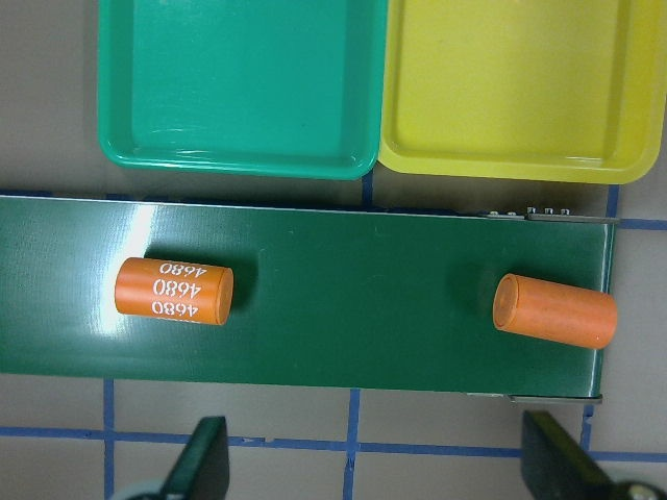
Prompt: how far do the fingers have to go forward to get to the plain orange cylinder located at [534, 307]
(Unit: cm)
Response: 22.2

